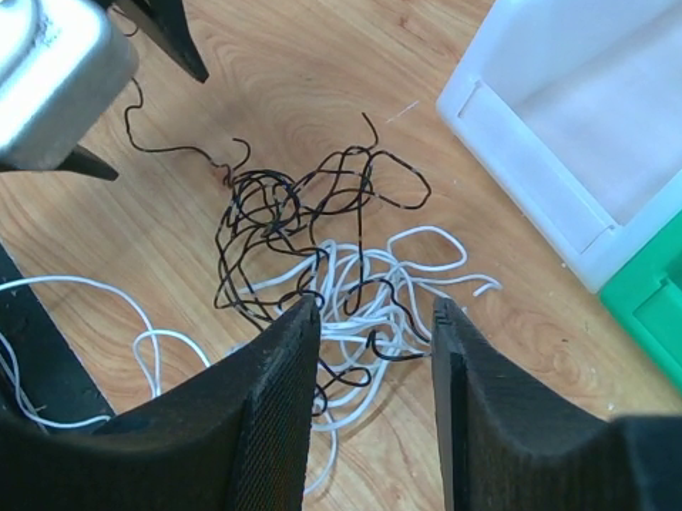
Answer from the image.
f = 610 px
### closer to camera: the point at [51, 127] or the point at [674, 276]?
I'd say the point at [51, 127].

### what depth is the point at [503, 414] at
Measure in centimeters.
The camera is 7.7 centimetres from the point at [503, 414].

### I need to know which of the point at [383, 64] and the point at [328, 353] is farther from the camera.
The point at [383, 64], by depth.

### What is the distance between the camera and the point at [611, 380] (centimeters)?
It's about 26.0 centimetres away.

